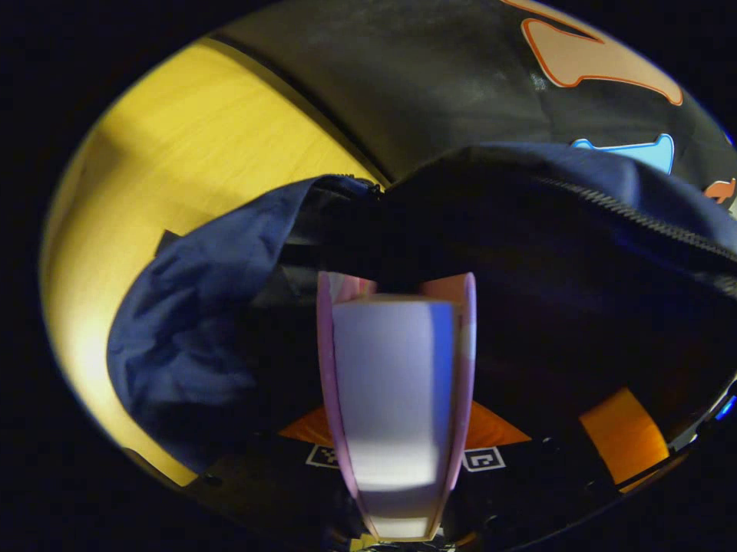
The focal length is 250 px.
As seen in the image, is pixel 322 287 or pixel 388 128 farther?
pixel 388 128

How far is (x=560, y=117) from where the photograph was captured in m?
0.181

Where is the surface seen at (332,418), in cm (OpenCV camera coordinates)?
(-1.2, 4.5, 5.8)

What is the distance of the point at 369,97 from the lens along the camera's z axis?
0.251 m

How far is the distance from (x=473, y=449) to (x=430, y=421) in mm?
26

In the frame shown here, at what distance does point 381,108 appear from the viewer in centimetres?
26.6

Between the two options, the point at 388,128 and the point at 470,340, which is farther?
the point at 388,128

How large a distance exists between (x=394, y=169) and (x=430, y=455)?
419 mm

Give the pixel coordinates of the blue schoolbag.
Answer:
(206, 338)

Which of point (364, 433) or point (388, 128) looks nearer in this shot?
point (364, 433)

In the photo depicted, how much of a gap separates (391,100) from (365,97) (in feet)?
0.126

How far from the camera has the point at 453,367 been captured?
5.8cm

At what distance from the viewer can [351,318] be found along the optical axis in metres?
0.059

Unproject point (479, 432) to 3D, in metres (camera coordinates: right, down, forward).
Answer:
(0.038, 0.067, 0.067)

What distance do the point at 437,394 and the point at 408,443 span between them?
0.074 feet

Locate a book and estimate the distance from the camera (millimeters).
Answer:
(391, 399), 58 millimeters

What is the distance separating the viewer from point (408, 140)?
1.006 ft

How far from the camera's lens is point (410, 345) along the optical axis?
0.058 meters

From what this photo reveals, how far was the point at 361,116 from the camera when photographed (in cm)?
29.1
